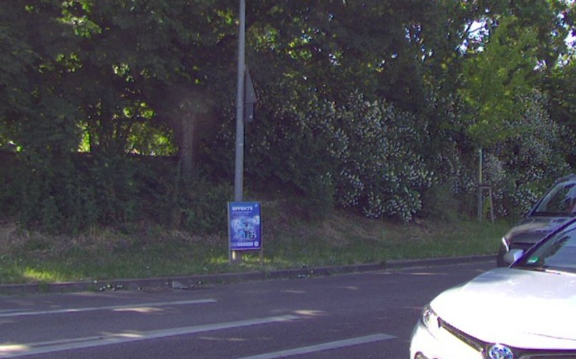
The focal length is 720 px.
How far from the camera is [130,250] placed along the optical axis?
14.1 meters

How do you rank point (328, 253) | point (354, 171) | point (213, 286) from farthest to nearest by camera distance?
point (354, 171), point (328, 253), point (213, 286)

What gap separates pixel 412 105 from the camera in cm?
2512

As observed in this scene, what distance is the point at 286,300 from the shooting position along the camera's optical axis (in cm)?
1003

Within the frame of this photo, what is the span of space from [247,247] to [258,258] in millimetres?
410

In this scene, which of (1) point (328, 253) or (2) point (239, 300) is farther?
(1) point (328, 253)

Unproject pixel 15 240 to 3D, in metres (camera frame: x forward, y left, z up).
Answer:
(13.25, 5.13, -1.09)

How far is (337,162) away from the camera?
20359mm

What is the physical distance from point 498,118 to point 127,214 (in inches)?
501

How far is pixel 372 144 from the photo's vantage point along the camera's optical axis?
20715mm

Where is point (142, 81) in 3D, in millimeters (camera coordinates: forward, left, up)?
(15187, 3103, 1997)

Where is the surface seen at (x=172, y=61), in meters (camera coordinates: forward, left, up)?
(13.97, 2.26, 2.21)

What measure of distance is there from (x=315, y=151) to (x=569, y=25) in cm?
2030

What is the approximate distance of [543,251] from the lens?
5.43 metres

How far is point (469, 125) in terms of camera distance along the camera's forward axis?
2316cm

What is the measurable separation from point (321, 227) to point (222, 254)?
448 centimetres

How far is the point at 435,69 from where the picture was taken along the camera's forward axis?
2607 centimetres

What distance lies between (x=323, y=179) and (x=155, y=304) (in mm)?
9458

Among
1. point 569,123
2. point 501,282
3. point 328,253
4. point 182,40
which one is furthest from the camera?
point 569,123

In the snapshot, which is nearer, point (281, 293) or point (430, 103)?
point (281, 293)

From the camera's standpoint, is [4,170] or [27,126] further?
[4,170]

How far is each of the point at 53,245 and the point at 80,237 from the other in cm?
77

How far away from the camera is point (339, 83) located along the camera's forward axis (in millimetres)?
22873
